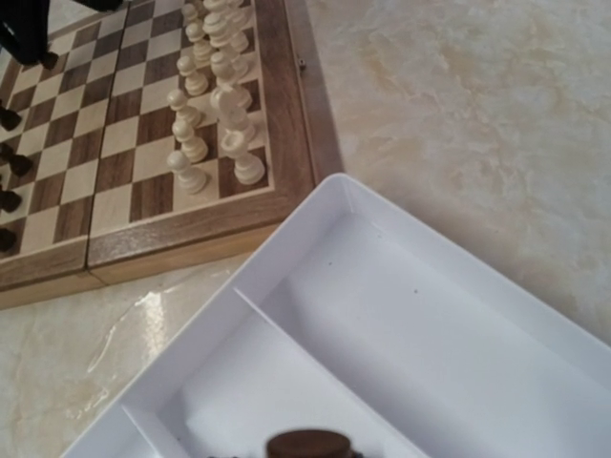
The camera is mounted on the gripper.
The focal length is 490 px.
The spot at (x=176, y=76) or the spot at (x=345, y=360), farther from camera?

the spot at (x=176, y=76)

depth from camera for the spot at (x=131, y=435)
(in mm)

238 millimetres

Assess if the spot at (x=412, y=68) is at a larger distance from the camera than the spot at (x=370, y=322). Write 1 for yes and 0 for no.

1

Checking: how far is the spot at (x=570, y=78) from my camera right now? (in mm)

287 millimetres

